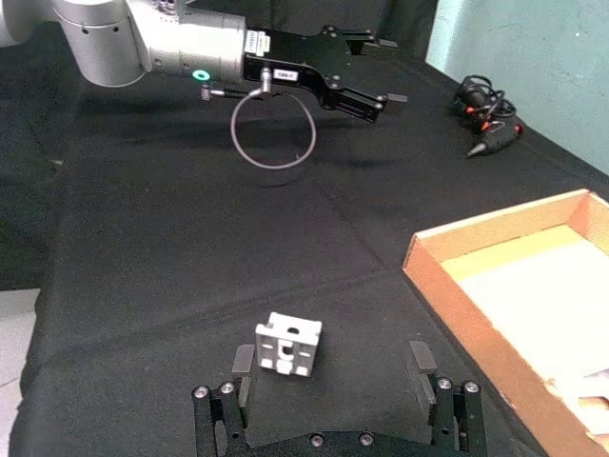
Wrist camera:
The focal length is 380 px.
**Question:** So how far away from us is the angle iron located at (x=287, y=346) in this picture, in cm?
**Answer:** 21 cm, roughly.

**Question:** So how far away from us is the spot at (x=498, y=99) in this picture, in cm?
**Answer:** 47 cm, roughly.

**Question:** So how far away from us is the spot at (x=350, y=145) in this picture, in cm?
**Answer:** 45 cm, roughly.

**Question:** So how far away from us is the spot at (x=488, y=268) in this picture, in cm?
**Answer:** 32 cm, roughly.

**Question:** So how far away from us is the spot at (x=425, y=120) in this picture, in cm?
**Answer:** 52 cm, roughly.

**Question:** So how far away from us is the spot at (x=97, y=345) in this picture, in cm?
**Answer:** 24 cm, roughly.

